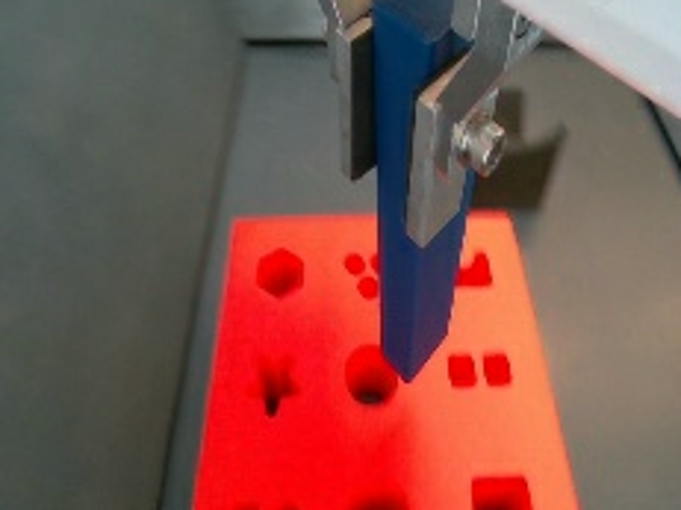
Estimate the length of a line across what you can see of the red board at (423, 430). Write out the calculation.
True size: about 22.8 cm
Edges: (205, 435), (559, 427)
Size in the image = sqrt((559 - 205)^2 + (435 - 427)^2) = 354 px
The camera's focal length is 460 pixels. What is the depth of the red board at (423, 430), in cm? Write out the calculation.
Depth = focal length * true size / size in the image = 460 * 22.8 / 354 = 29.6 cm
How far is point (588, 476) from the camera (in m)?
0.337
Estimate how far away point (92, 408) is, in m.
0.299
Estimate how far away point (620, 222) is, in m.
0.459
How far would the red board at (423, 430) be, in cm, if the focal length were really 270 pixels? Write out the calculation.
Depth = focal length * true size / size in the image = 270 * 22.8 / 354 = 17.4 cm
